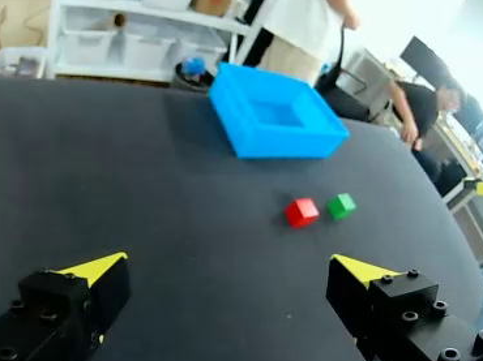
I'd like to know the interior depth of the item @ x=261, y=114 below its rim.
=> roughly 6.8 centimetres
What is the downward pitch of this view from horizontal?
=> roughly 43 deg
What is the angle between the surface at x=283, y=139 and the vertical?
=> roughly 4 deg
